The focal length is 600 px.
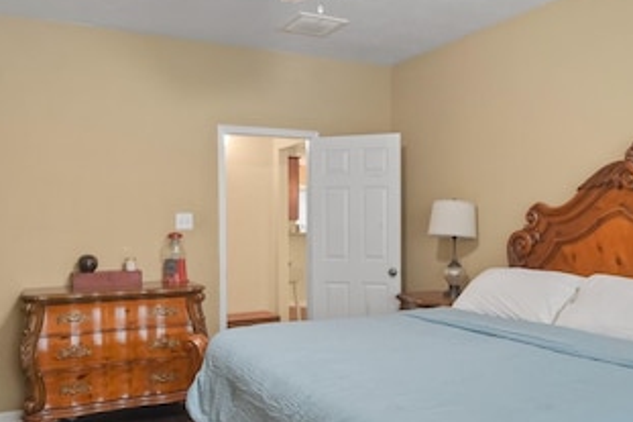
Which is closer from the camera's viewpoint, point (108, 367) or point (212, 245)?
point (108, 367)

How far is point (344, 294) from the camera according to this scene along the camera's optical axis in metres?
4.80

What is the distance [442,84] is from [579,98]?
1313 millimetres

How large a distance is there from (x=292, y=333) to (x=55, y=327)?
1776 millimetres

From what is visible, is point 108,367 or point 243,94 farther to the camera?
point 243,94

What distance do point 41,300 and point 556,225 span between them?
3128mm

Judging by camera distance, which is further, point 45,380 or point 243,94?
point 243,94

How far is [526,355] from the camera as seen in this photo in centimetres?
234

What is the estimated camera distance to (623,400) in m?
1.74

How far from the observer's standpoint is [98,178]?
13.8ft

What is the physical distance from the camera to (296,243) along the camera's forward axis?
282 inches

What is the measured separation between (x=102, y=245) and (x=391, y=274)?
83.8 inches

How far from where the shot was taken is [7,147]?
155 inches

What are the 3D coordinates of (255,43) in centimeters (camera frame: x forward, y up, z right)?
(458, 127, -46)

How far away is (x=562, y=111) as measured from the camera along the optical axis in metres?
3.61

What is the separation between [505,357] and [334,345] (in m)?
0.69

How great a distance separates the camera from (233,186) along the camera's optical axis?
22.9 ft

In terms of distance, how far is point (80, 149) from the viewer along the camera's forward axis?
4143 millimetres

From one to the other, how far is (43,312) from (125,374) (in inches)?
24.8

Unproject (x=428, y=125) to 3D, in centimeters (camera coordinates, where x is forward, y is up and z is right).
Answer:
(482, 69, 91)

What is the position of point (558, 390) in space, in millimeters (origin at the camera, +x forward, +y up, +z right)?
(1860, -561, 762)
